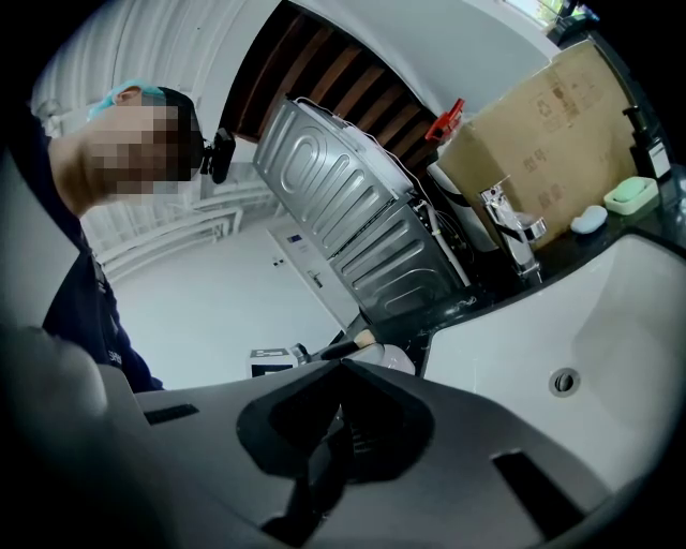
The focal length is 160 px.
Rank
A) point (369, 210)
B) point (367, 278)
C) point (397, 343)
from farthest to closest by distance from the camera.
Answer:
point (367, 278) > point (369, 210) > point (397, 343)

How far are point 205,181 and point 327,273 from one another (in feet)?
7.010

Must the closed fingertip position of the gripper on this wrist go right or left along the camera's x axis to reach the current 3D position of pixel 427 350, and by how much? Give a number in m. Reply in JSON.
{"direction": "right", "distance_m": 0.161}

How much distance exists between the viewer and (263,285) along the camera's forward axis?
2.004m

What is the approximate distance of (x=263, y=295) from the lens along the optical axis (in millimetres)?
1949

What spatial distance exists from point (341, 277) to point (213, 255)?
6.221 feet

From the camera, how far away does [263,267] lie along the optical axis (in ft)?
6.916

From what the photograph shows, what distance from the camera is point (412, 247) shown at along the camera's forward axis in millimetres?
604

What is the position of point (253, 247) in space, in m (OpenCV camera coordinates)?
(-1.308, -0.409, 2.136)

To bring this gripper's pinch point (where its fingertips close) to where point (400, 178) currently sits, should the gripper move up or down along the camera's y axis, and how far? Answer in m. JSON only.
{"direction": "up", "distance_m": 0.439}

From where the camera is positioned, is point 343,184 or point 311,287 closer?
point 343,184

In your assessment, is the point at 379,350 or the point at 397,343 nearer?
the point at 379,350

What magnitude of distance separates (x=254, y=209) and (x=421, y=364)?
2.834m

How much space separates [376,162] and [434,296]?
600 mm

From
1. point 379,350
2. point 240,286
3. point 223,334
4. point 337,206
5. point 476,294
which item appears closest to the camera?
point 379,350

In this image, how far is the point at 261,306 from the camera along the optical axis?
1877 mm

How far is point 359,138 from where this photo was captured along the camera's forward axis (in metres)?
0.628

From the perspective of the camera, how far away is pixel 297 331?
201.7 cm

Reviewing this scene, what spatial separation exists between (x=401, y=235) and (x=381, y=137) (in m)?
1.567

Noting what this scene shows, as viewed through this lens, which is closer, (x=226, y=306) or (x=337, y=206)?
(x=337, y=206)

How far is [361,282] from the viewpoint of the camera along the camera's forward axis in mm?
805

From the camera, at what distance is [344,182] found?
625 mm

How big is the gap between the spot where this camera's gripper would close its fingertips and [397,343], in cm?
28.9

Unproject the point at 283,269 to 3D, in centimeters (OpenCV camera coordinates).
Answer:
(-89.3, -8.6, 228.8)

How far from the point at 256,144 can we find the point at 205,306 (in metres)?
1.796

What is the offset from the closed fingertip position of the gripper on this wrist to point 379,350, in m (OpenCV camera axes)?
(0.060, 0.058, 0.121)

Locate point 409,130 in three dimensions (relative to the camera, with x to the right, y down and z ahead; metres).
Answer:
(0.728, -1.618, 1.372)
